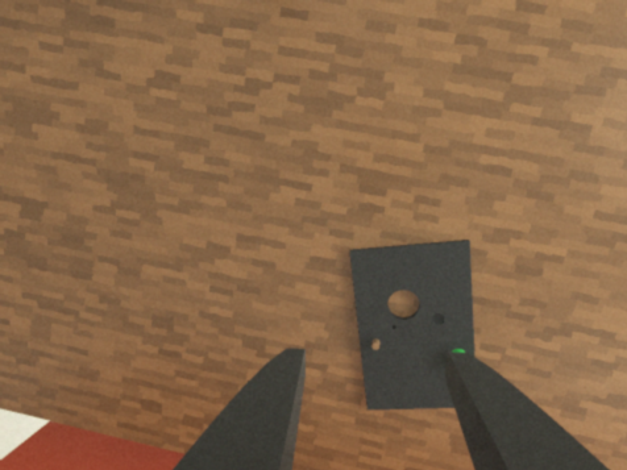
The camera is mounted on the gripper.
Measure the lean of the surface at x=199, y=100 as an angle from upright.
90°
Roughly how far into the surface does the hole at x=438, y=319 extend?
0.3 centimeters
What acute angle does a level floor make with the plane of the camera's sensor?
15°
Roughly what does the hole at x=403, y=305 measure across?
3.6 centimeters
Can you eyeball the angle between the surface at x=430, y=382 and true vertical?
90°
